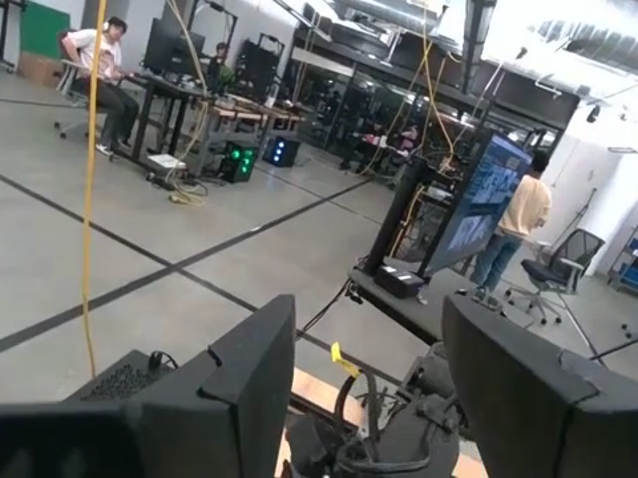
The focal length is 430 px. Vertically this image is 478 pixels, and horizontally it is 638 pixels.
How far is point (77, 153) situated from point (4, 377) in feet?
10.302

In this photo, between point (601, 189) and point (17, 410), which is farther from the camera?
point (601, 189)

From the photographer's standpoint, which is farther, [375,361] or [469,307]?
[375,361]

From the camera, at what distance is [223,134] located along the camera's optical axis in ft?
16.728

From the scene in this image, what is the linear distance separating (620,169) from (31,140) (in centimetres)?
669.5

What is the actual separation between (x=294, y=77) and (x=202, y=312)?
4.406 m

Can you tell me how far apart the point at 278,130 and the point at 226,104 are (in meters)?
1.147

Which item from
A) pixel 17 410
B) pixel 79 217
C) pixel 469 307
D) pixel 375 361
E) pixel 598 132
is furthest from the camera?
pixel 598 132

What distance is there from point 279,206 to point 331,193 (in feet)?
3.892

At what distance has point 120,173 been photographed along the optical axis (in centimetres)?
426.6

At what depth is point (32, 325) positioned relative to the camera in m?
2.041

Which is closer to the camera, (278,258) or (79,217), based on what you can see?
(79,217)

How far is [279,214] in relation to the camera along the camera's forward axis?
483.3 centimetres

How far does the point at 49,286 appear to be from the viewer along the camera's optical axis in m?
2.355

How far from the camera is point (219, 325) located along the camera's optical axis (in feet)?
8.437

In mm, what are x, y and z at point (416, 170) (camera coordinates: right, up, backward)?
(290, 202, -1266)

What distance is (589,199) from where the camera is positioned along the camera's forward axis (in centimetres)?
551.9

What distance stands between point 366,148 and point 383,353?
3.944 m

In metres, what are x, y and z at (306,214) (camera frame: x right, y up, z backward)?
(-0.143, 0.286, -5.075)

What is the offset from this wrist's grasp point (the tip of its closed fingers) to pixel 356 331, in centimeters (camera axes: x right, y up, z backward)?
(25.8, -63.9, -294.7)

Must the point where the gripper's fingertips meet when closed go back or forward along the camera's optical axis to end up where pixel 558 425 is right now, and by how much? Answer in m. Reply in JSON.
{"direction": "back", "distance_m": 0.048}

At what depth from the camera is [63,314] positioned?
7.182 ft

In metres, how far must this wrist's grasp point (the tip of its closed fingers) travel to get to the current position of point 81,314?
2.483

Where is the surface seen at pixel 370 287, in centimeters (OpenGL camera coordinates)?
(15.9, -15.0, -132.6)

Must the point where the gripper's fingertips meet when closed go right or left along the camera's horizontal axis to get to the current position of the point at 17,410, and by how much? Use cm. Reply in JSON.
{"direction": "left", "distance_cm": 3.9}

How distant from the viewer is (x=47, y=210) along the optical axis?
10.164 feet

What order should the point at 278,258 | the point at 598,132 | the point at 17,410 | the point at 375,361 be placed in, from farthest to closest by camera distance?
the point at 598,132 → the point at 278,258 → the point at 375,361 → the point at 17,410
